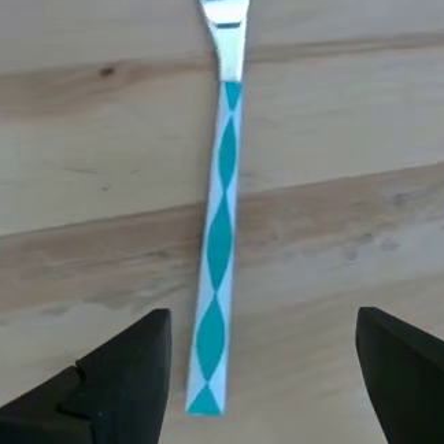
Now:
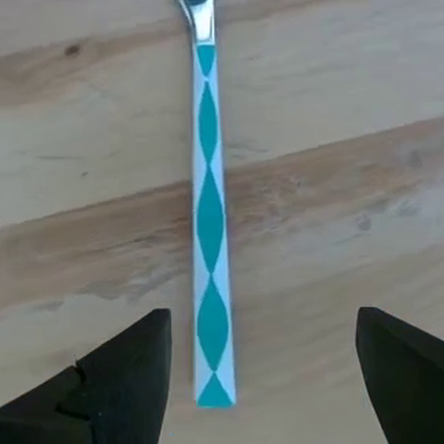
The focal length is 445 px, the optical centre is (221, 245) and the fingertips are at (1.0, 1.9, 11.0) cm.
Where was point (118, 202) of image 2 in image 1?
[134, 217]
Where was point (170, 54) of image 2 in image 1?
[199, 84]
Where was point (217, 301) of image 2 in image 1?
[218, 315]
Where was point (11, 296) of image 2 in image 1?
[18, 300]
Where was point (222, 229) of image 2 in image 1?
[230, 249]
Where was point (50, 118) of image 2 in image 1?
[77, 133]
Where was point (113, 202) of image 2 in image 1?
[129, 217]
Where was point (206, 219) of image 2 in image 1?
[216, 239]
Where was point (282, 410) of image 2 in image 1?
[266, 419]
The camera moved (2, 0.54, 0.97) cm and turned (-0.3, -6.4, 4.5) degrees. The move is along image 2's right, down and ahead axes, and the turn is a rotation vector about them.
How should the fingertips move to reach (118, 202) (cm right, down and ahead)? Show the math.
Match in image 1: (134, 217)
Lens distortion: small
Corrected for the turn = (134, 217) rotated by (0.3, 6.4, -4.5) degrees = (183, 220)
Parallax in x = 183 - 118 = 65 px
Pixels from centre = 183 - 221 = -38 px
Depth = (focal length * move right - pixels from centre * move ahead) / parallax = (445 * 2 - (-38) * 0.97) / 65 = (890 - (-36.86)) / 65 = 926.86 / 65 = 14.3 cm
Right of the camera = (x - centre x) * depth / focal length = (118 - 221) * 14.3 / 445 = -3.3 cm
Down from the camera = (y - centre y) * depth / focal length = (202 - 245) * 14.3 / 445 = -1.4 cm
From the fingertips = (right, down, depth) - fingertips = (-3.3, -1.4, 14.3) - (1.0, 1.9, 11.0) = (-4.3, -3.3, 3.3) cm
Between the fingers? no
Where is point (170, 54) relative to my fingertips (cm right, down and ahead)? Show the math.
Match in image 1: (199, 84)
Lens distortion: small
Corrected for the turn = (199, 84) rotated by (0.3, 6.4, -4.5) degrees = (236, 82)
Parallax in x = 236 - 170 = 66 px
Pixels from centre = 236 - 221 = 15 px
Depth = (focal length * move right - pixels from centre * move ahead) / parallax = (445 * 2 - 15 * 0.97) / 66 = (890 - 14.55) / 66 = 875.45 / 66 = 13.3 cm
Right of the camera = (x - centre x) * depth / focal length = (170 - 221) * 13.3 / 445 = -1.5 cm
Down from the camera = (y - centre y) * depth / focal length = (54 - 245) * 13.3 / 445 = -5.7 cm
From the fingertips = (right, down, depth) - fingertips = (-1.5, -5.7, 13.3) - (1.0, 1.9, 11.0) = (-2.5, -7.6, 2.3) cm
Between the fingers? no
